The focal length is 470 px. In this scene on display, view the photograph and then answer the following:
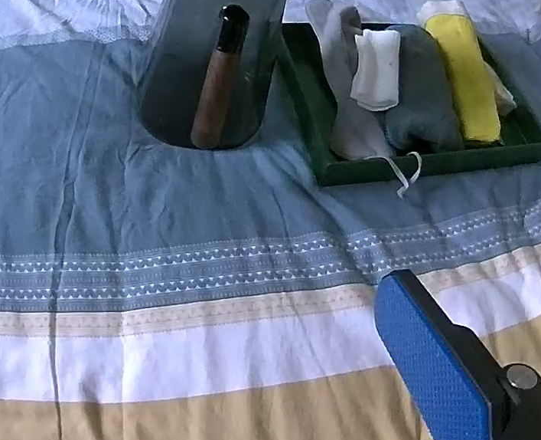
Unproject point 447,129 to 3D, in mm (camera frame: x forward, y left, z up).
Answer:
(428, -173, 80)

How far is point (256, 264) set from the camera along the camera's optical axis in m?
0.383

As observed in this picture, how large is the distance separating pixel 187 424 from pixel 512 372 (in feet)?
0.869

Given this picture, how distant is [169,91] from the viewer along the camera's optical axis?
0.387 metres

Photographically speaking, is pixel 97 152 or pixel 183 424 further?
pixel 97 152

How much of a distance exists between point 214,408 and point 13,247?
0.208 metres

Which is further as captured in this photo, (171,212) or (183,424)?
(171,212)

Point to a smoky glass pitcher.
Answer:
(221,29)

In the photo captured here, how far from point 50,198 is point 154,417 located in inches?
8.35

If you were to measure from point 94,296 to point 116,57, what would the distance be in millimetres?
293

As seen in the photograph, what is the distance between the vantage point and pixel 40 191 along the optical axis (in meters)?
0.385

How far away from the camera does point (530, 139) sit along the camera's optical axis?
511mm

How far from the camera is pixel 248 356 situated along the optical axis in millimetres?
335

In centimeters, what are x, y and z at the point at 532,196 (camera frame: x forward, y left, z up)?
(47.6, -29.9, 1.4)

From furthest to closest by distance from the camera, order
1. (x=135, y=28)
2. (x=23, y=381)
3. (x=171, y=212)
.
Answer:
(x=135, y=28) > (x=171, y=212) > (x=23, y=381)

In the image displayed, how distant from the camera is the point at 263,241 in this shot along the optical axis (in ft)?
1.302

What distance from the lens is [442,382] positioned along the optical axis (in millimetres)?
84

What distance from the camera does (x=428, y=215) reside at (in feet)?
1.426
